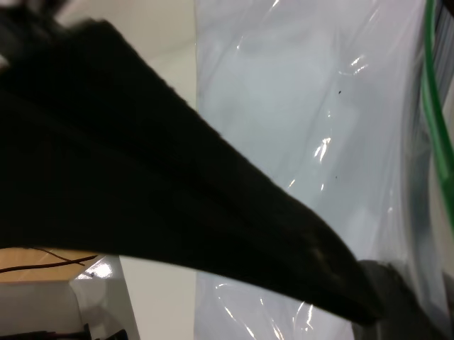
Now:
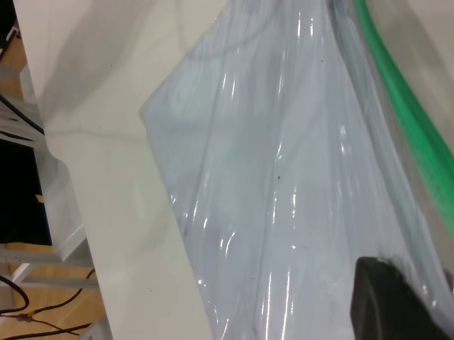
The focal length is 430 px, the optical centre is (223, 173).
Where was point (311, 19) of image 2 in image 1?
out of view
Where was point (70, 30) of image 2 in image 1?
out of view
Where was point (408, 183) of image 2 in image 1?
out of view
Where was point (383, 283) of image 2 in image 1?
on the gripper
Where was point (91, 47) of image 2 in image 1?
out of view
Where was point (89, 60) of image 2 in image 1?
out of view
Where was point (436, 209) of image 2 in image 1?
out of view
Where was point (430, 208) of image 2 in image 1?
out of view
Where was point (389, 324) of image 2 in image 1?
on the gripper
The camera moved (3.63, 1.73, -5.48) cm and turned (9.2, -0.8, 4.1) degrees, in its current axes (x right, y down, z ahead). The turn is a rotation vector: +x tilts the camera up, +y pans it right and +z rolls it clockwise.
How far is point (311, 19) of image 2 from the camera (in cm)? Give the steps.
Same point in image 1: out of view, so can't triangulate
Depth by eye ≈ 28.8 cm
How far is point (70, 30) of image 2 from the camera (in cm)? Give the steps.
Same point in image 1: out of view, so can't triangulate
Depth by eye ≈ 54.4 cm
